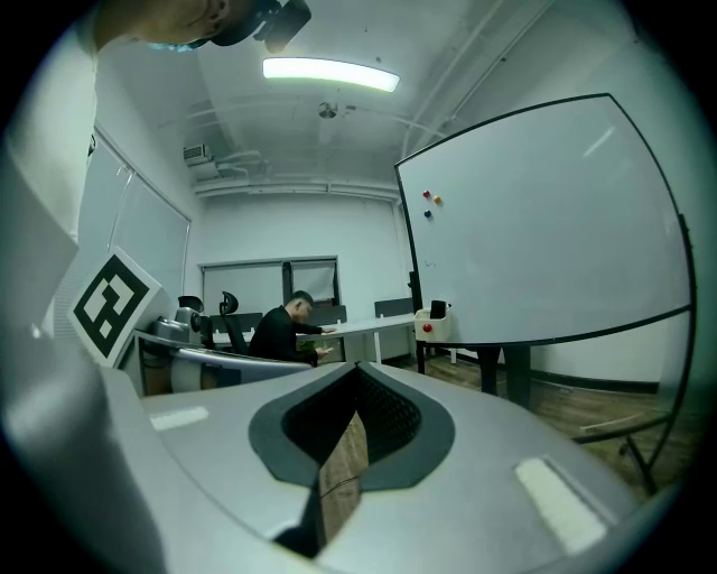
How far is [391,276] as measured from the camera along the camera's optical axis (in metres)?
2.725

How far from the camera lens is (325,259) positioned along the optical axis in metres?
2.559

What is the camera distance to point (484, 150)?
1.581 feet

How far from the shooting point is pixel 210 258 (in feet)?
6.705

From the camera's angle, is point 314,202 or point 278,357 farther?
point 314,202

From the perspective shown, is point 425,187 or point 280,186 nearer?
point 425,187

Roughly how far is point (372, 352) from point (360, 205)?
7.551 feet

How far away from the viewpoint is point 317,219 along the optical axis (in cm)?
248.5

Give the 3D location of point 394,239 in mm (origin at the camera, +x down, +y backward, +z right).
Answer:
(-740, -2792, 608)

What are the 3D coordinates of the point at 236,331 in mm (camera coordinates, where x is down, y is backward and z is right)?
(381, -1140, -961)

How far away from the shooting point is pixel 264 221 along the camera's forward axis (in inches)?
89.99

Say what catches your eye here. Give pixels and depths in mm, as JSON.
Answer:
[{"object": "box", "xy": [431, 326], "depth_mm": 557}]

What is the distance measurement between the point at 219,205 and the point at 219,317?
1742 millimetres

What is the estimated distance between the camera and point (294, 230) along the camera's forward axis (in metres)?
2.394

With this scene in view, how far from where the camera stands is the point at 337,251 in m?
2.547

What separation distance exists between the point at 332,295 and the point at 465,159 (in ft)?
7.940

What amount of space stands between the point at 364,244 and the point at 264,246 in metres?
1.522

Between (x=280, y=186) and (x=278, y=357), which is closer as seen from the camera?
(x=278, y=357)
